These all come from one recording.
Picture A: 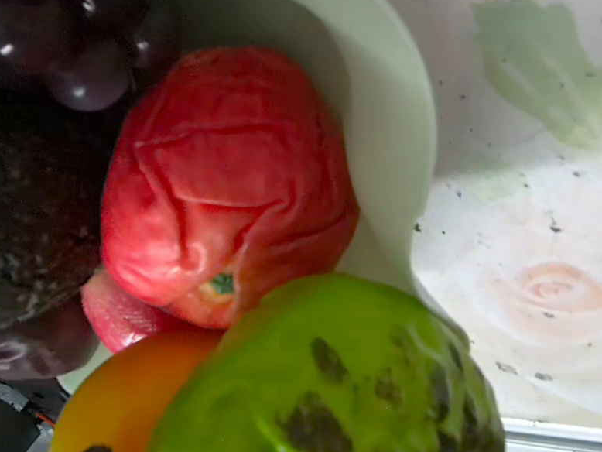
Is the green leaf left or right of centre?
right
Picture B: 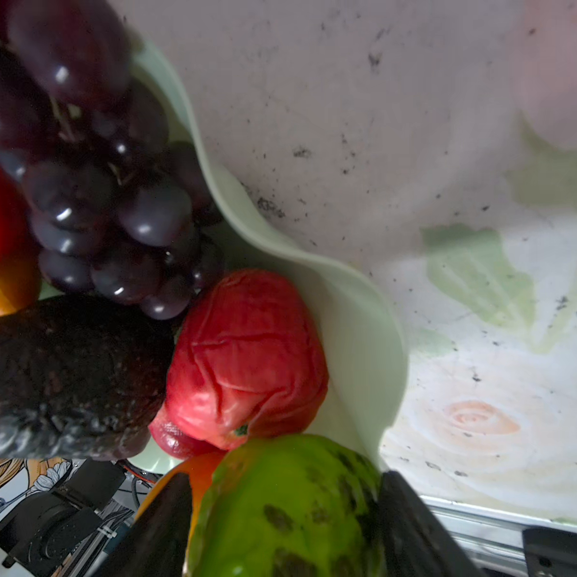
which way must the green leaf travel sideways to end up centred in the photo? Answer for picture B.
left
